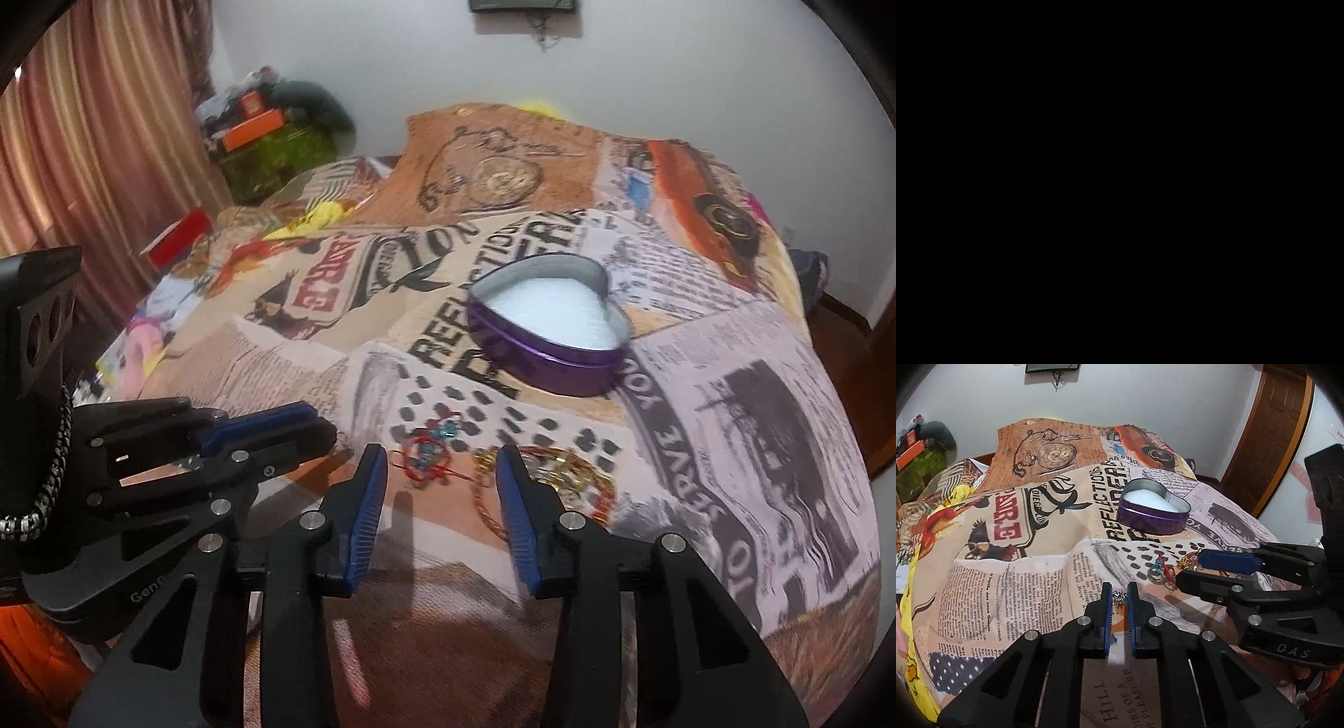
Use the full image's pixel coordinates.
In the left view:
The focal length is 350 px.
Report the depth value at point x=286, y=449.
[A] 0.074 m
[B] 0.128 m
B
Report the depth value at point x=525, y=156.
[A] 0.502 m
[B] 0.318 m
A
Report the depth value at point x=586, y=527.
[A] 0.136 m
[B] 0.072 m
B
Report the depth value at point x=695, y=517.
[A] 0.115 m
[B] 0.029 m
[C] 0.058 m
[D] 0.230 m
A
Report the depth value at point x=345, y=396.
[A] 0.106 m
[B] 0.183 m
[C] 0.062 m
B
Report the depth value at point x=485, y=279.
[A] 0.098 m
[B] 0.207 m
B
